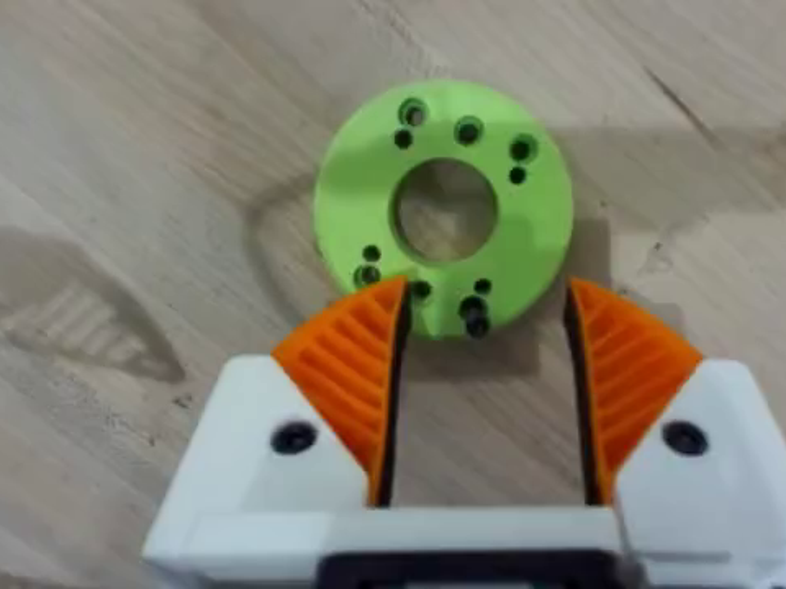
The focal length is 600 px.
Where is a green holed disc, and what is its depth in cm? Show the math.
Position in the image: (436, 120)
Edge pixels: (334, 137), (557, 272)
Size in pixels = √((557 − 334)² + (272 − 137)²) = 261 px
True size ≈ 9.1 cm
Distance = focal length × true size / size in pixels = 600 × 9.1 / 261 = 20.9 cm
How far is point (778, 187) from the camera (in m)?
0.23
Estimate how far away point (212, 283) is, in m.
0.23
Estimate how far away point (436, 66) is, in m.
0.22
